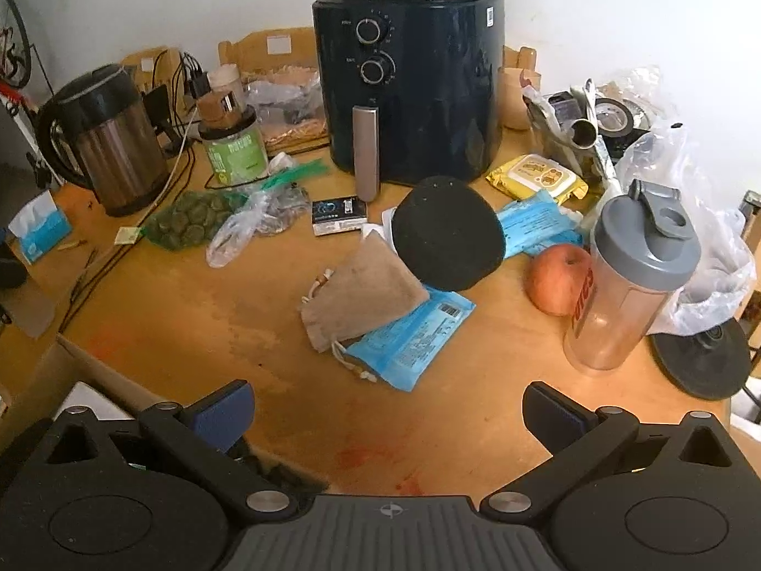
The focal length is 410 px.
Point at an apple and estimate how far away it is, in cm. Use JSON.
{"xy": [558, 280], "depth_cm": 38.9}
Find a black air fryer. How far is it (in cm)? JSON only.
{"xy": [407, 90], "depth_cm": 45.9}
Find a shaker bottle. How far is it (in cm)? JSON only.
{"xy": [632, 283], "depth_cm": 26.4}
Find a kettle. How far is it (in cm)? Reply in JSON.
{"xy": [107, 139], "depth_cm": 52.5}
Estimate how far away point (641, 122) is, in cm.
49.1
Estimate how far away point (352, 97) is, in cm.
49.2
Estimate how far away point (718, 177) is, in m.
0.634
